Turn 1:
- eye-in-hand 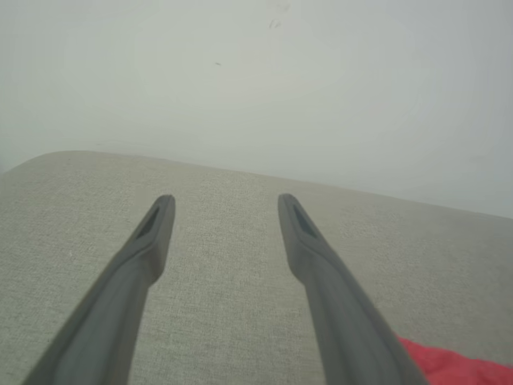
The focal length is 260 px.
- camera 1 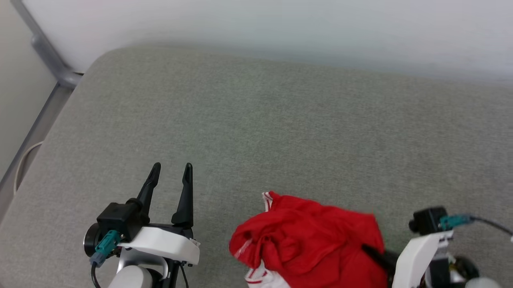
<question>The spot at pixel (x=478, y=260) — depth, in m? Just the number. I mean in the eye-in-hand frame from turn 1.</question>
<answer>0.370</answer>
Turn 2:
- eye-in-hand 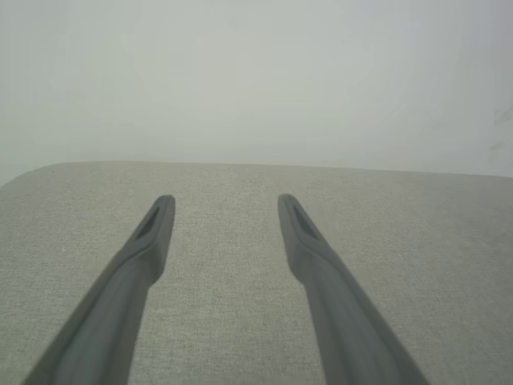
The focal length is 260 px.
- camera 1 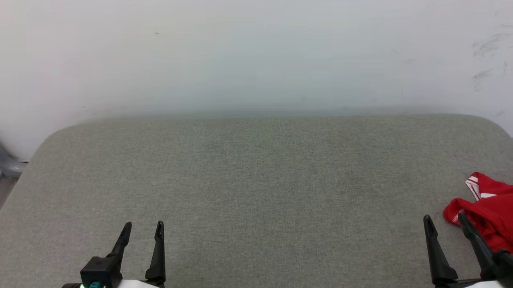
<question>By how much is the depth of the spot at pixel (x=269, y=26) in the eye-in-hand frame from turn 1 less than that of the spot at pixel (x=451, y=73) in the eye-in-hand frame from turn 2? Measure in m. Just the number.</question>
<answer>0.128</answer>
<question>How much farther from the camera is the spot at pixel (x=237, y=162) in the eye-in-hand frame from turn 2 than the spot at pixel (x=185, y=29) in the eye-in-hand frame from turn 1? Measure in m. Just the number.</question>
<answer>0.185</answer>
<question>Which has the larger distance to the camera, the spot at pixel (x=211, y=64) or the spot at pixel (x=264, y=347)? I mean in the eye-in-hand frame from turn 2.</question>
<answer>spot at pixel (x=211, y=64)</answer>
